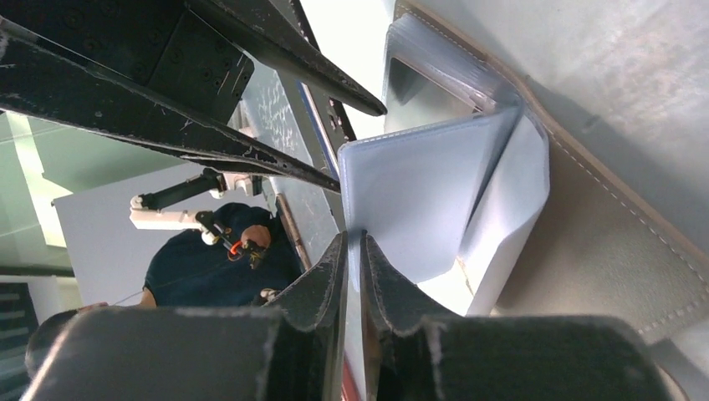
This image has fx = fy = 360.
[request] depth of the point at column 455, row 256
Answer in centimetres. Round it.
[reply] 18 centimetres
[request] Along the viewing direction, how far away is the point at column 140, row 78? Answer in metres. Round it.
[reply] 0.14 metres
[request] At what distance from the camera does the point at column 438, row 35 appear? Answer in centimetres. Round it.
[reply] 15 centimetres
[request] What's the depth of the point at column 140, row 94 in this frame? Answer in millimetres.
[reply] 125 millimetres
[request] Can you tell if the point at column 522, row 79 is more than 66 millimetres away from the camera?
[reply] yep
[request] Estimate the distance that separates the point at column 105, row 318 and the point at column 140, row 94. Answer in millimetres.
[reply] 116 millimetres
